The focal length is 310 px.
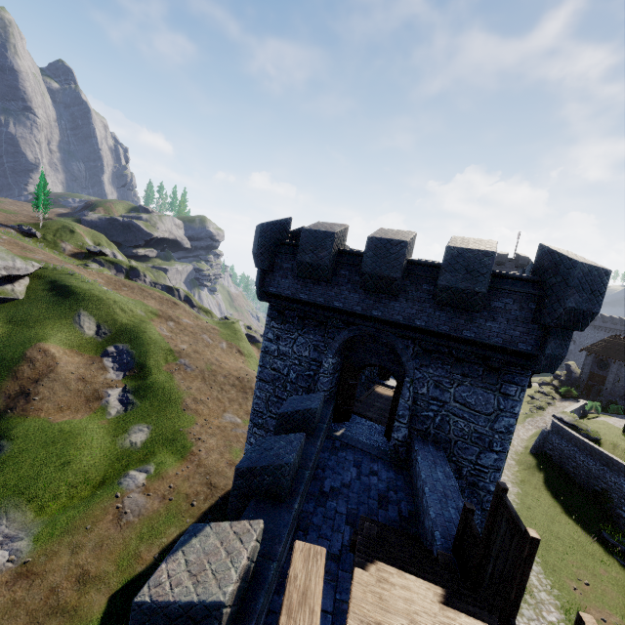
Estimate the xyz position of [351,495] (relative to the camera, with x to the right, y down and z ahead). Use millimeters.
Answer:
(1103, 5237, 8938)

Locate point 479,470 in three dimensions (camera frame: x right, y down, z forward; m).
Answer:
(5.45, 5.13, 10.17)

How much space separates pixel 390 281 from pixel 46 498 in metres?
25.4

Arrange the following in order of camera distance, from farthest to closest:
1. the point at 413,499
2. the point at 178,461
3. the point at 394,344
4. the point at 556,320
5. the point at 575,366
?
1. the point at 575,366
2. the point at 178,461
3. the point at 394,344
4. the point at 413,499
5. the point at 556,320

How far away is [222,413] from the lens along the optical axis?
3111 centimetres

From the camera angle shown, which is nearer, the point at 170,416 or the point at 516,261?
the point at 170,416

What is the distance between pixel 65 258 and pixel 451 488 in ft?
211

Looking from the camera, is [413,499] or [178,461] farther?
[178,461]

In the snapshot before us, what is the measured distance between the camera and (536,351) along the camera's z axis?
29.5 ft

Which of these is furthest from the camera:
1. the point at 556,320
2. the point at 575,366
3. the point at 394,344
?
the point at 575,366

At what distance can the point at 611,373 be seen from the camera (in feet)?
150

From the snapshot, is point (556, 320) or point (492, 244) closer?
point (556, 320)

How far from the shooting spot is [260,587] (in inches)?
194

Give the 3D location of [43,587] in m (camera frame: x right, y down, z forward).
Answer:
(-12.79, 13.06, 14.85)

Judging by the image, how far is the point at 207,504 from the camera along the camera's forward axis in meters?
20.2

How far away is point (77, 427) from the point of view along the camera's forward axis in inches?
1000

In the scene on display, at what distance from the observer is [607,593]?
1861 cm

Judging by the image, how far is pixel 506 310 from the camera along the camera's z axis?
927 cm

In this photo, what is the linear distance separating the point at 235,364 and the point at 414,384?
32582mm

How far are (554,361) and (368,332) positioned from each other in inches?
219

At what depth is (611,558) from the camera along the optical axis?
844 inches

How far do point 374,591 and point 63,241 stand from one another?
244ft

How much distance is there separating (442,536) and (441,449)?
13.3 ft
